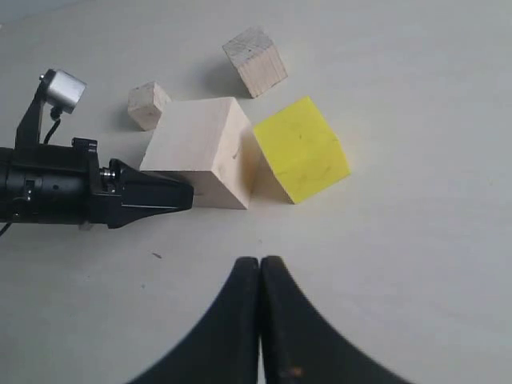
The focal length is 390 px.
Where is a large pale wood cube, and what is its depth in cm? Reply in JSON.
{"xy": [203, 144], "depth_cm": 35.3}
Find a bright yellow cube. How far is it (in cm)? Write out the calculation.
Location: (301, 147)
Endpoints: (280, 111), (324, 188)
Apparent span = sqrt((324 - 280)^2 + (188 - 111)^2) = 89 px
Real span: about 8.2 cm
Distance = focal length * real span / apparent span = 390 * 8.2 / 89 = 35.9 cm
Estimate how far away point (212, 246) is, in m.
0.396
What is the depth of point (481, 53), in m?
0.382
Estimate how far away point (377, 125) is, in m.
0.388
